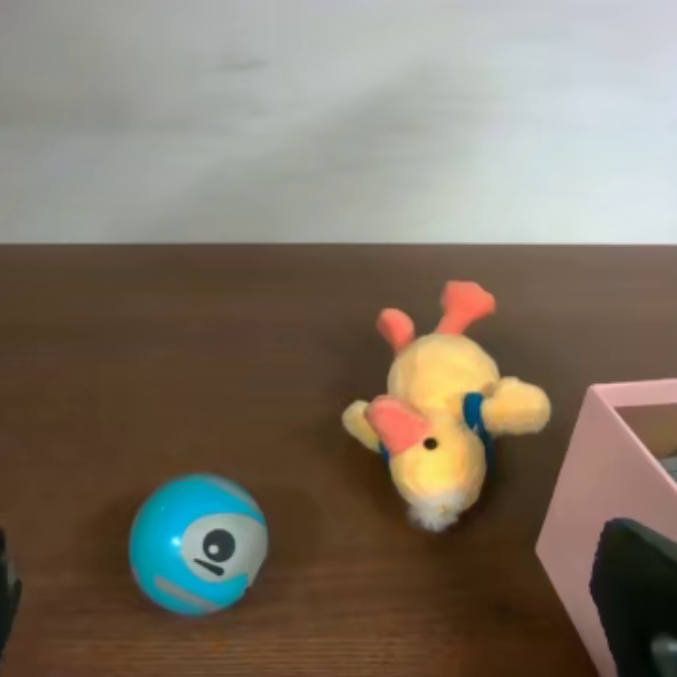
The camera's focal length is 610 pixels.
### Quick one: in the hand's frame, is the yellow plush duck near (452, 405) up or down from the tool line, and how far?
Down: 10 cm.

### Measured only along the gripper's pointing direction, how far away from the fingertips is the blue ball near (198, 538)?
11 cm.

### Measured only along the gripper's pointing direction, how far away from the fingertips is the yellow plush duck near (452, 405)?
21 cm.

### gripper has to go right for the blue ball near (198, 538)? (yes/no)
No.

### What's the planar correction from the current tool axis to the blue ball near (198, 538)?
Left: 4 cm, down: 10 cm.

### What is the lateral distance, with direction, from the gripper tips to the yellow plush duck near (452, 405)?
Right: 8 cm.

